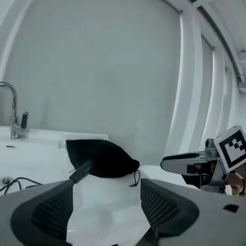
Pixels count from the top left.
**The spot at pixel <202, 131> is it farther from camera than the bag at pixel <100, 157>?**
yes

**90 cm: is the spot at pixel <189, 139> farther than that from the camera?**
yes

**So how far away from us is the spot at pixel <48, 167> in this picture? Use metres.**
It's about 0.370 m away.

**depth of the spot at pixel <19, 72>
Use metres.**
Estimated at 0.451 m.

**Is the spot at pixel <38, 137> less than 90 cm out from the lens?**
yes

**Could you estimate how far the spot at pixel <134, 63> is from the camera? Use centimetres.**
The depth is 83.5 cm.

